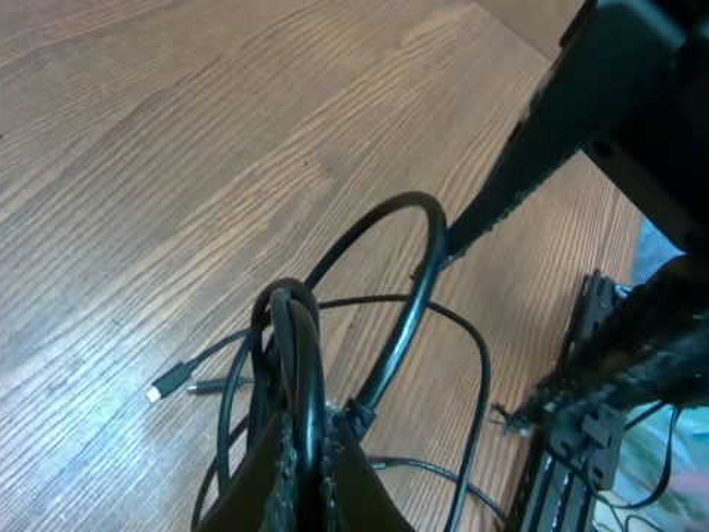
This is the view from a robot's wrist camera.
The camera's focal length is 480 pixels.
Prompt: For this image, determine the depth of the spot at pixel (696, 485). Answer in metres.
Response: 1.357 m

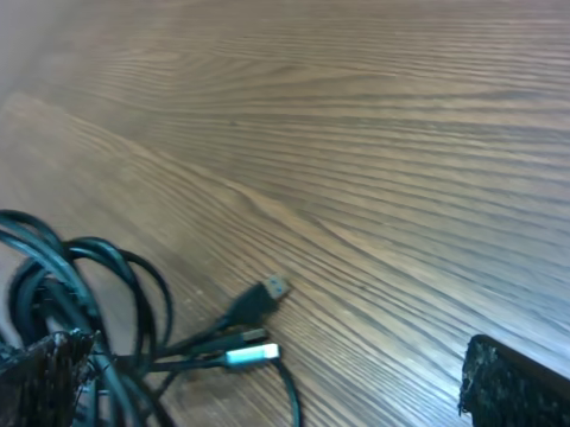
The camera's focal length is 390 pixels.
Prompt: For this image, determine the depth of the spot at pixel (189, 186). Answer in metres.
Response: 0.336 m

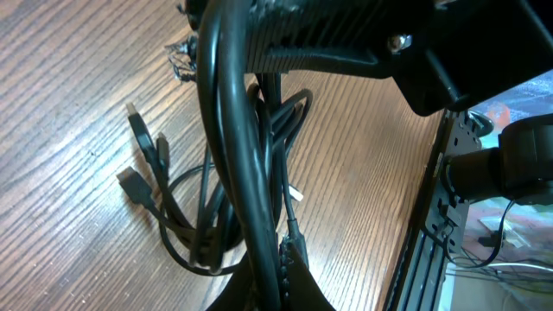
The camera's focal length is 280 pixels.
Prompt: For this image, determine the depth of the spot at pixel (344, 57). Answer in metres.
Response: 0.092 m

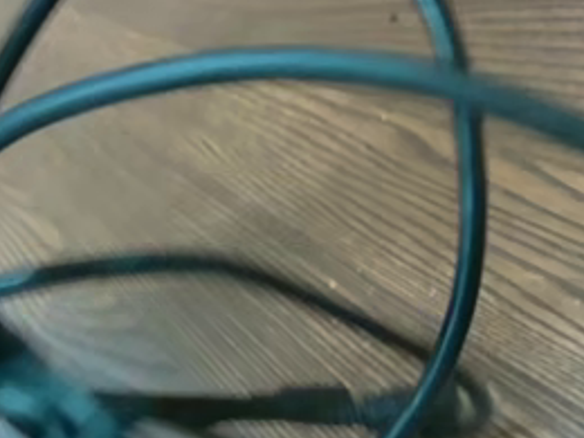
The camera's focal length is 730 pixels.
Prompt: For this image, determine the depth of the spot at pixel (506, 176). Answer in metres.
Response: 0.292 m

